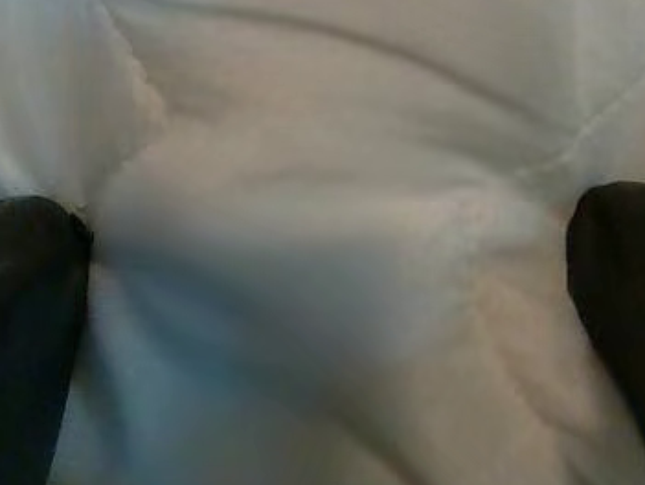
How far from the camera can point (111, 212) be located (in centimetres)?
8.7

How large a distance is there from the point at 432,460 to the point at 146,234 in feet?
0.141

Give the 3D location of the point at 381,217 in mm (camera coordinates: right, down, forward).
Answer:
(6, -3, 84)

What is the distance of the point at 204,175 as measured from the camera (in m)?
0.082

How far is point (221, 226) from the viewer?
8.1 centimetres

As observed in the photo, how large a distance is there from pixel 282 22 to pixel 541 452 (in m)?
0.060

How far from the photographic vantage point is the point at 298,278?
8.2cm

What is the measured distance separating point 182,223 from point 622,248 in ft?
0.161

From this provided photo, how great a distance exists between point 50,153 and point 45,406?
29mm

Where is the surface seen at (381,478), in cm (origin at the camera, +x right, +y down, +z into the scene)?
(0.7, 2.9, 9.5)

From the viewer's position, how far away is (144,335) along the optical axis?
0.295 feet

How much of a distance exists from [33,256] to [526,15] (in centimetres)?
6.0

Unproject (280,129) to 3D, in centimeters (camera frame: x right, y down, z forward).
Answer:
(-0.5, -1.3, 8.3)

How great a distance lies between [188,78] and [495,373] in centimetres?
5.1

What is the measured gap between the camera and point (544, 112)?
91 millimetres

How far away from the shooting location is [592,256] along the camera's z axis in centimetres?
9.1

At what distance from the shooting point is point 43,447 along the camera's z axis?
0.079 metres

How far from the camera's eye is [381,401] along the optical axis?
0.292 feet
